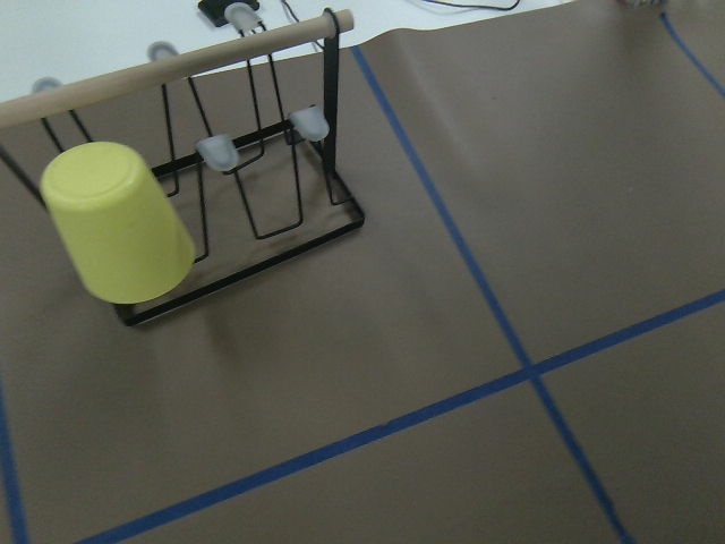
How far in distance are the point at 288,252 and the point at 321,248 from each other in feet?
0.098

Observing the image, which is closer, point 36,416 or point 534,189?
point 36,416

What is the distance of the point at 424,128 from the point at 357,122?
0.070 meters

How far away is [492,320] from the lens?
0.469m

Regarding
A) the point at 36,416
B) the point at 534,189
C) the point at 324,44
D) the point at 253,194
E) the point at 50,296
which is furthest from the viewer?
the point at 534,189

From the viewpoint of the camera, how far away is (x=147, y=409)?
16.03 inches

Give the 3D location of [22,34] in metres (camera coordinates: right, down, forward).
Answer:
(-0.444, -0.312, 0.680)

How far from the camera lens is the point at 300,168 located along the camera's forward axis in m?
0.516

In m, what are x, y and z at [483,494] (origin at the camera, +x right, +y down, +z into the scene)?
(0.093, 0.170, 0.406)

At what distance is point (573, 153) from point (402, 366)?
30.4cm

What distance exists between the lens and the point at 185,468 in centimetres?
39.3

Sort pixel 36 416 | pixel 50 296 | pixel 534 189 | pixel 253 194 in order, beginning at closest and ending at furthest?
pixel 36 416 < pixel 50 296 < pixel 253 194 < pixel 534 189

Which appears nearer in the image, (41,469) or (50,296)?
(41,469)

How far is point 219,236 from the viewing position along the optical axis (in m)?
0.474

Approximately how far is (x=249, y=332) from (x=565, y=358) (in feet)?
0.900

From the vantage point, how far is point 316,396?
0.425 meters

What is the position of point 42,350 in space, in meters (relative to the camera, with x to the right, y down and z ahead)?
(-0.255, 0.061, 0.417)

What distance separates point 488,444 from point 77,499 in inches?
12.23

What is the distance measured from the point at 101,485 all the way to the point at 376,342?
233 millimetres

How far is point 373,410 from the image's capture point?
42.4 cm

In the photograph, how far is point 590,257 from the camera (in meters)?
0.506

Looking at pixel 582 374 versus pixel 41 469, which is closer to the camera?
pixel 41 469

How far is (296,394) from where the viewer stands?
0.423 metres
